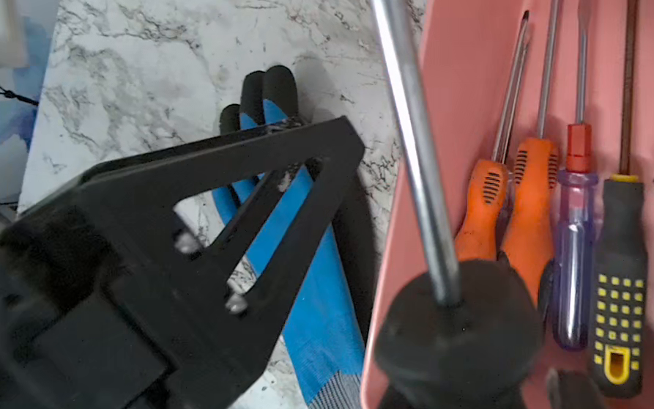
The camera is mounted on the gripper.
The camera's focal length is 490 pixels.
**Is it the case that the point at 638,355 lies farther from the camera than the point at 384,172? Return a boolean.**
false

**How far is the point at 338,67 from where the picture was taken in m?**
0.318

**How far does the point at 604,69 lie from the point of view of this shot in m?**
0.214

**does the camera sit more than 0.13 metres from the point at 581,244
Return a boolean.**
true

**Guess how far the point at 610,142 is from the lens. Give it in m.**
0.216

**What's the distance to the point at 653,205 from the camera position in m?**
0.206

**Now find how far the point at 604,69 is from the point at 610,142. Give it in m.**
0.034

